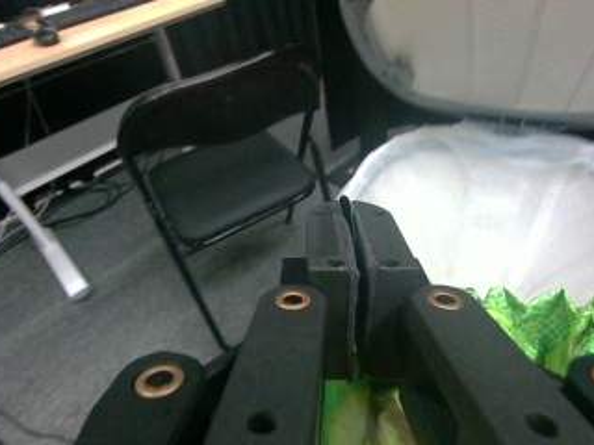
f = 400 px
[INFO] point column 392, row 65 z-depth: 26.3 centimeters.
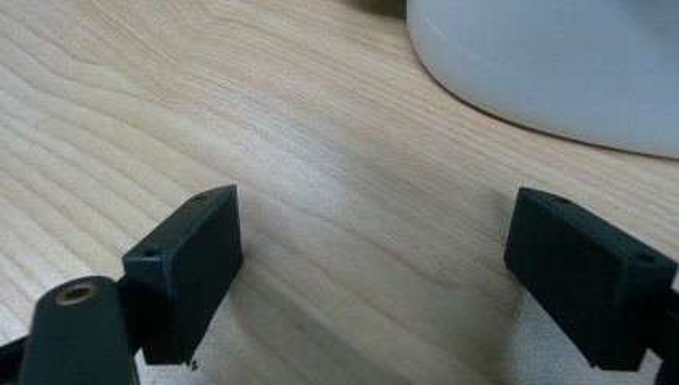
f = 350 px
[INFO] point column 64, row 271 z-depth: 10.0 centimeters.
